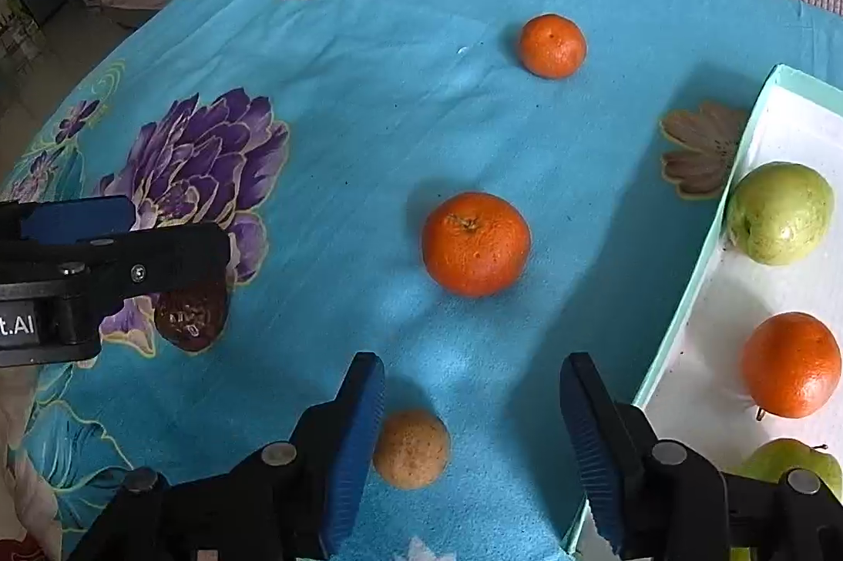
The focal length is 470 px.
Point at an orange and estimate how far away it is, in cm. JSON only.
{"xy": [476, 240], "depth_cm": 15.8}
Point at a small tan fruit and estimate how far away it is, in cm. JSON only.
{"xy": [412, 445], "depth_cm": 13.3}
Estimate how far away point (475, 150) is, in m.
0.214
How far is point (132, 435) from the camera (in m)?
0.156
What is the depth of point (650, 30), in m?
0.247
